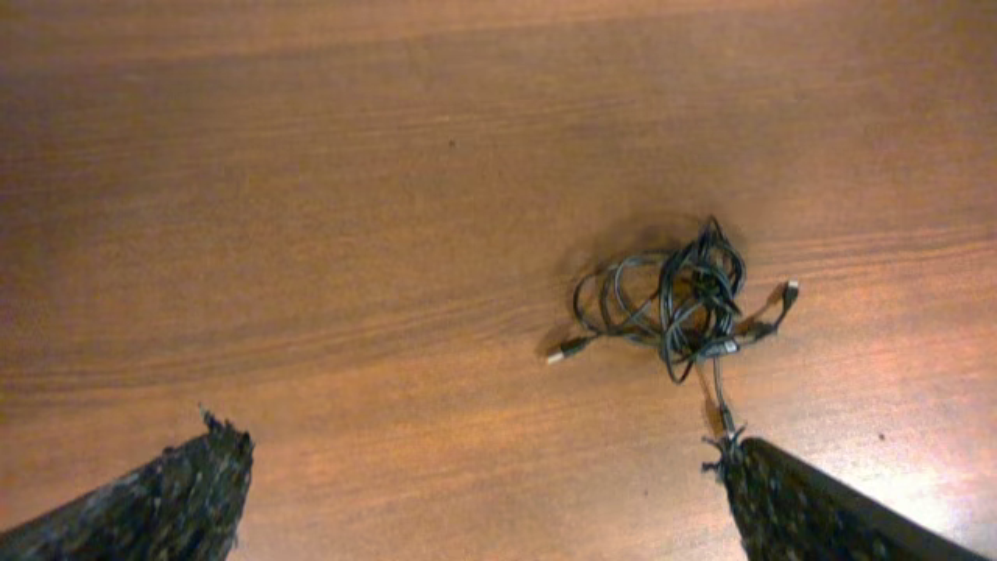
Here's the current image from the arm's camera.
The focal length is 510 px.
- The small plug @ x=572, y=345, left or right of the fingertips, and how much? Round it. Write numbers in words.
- Six centimetres right.
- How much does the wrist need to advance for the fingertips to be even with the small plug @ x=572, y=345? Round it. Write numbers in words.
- Twenty-six centimetres.
